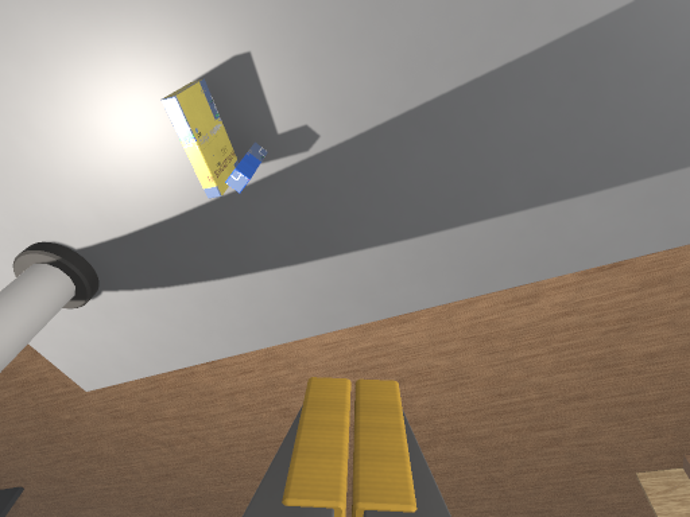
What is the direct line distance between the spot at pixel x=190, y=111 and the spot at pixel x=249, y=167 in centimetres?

6

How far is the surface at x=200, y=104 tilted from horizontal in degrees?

90

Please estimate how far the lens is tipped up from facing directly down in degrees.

36

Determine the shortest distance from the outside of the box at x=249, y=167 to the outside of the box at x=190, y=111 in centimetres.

1

